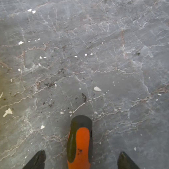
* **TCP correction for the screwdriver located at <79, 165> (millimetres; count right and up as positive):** -2, -14
